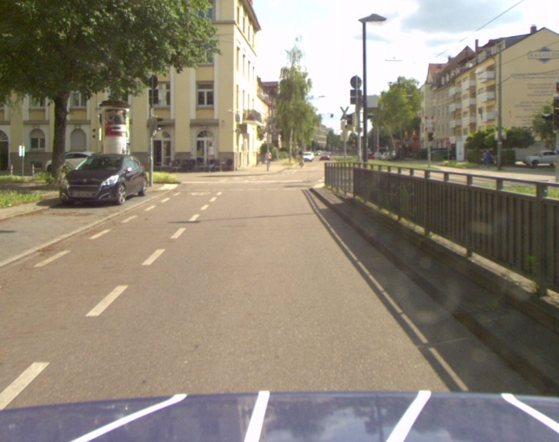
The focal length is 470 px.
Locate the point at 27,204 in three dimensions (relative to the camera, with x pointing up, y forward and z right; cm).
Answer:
(51, 1366, -737)

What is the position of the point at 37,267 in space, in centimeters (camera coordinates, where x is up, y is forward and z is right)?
(-67, 719, -366)

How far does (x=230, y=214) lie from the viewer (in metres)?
12.3

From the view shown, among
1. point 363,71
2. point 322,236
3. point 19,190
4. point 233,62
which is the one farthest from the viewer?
point 233,62

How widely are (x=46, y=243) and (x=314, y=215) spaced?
599 cm

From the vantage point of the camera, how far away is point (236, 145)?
38303 millimetres

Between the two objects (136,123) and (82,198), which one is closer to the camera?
(82,198)

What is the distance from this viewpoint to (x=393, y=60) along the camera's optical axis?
34945 mm

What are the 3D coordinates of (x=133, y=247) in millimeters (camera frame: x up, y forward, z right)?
(-439, 8512, -2624)

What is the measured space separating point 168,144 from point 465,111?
56.1m

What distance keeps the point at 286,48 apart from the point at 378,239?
181 feet

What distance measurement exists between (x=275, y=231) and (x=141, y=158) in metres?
31.2

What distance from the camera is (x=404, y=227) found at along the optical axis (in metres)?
8.03

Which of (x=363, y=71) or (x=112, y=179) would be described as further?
(x=112, y=179)

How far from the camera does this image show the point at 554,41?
203 feet

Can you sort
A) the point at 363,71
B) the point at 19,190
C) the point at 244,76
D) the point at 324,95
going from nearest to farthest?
the point at 363,71 < the point at 19,190 < the point at 244,76 < the point at 324,95

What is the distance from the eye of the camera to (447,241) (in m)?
6.04

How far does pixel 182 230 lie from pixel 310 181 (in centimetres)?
1431

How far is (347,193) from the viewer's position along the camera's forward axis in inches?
537

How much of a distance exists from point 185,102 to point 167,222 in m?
28.7

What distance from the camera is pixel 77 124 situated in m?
38.4

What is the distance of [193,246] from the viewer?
8547 millimetres

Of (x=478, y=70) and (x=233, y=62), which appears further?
(x=478, y=70)
